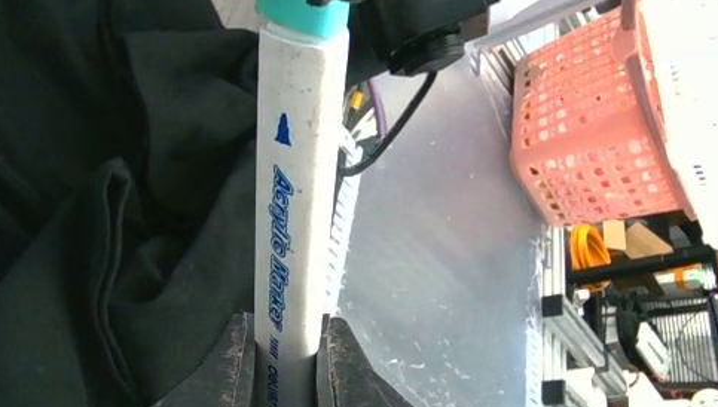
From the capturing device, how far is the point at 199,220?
1.033 ft

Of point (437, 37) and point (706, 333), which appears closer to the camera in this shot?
point (437, 37)

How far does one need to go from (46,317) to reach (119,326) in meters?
0.027

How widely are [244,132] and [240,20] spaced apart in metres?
0.157

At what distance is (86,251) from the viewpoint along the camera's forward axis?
248mm

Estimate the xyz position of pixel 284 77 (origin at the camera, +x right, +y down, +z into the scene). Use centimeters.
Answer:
(-1.1, -1.8, 9.1)

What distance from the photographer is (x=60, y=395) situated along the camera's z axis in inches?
8.60

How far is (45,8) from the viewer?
0.302 m

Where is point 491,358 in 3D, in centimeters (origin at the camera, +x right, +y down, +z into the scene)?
(13.2, 15.8, 65.6)

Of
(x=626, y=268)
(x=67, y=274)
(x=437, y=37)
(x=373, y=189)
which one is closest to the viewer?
(x=67, y=274)

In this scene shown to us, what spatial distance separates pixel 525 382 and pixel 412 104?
0.384m

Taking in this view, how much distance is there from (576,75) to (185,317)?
2.328ft

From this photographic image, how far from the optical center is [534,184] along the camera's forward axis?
0.834 m

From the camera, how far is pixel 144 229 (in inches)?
11.37

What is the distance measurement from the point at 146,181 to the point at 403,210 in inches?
12.42

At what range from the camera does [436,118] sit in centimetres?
69.1

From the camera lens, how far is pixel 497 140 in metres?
0.821

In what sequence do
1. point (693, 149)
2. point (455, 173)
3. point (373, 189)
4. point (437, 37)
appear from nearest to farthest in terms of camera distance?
point (437, 37)
point (373, 189)
point (455, 173)
point (693, 149)

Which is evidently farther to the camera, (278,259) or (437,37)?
(437,37)

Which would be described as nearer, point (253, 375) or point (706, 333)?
point (253, 375)

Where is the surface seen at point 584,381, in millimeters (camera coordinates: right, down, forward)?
(284, 226, 832)

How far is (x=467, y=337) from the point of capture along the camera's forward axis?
625 mm

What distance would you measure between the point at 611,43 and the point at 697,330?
322.5cm
